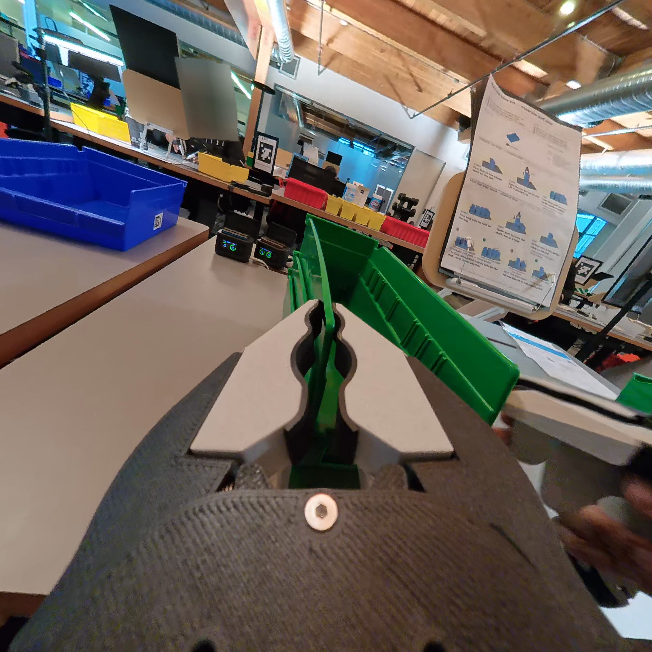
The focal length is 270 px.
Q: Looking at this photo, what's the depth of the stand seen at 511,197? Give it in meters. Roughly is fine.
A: It's about 0.57 meters away.
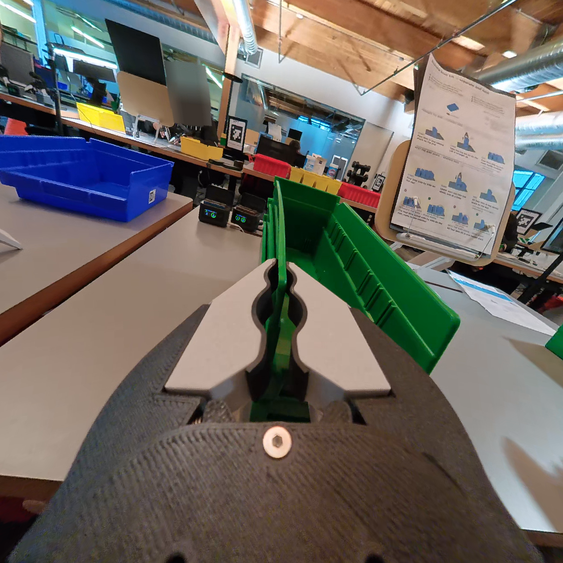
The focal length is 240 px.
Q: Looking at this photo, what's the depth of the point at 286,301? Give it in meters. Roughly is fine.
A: It's about 0.25 meters away.
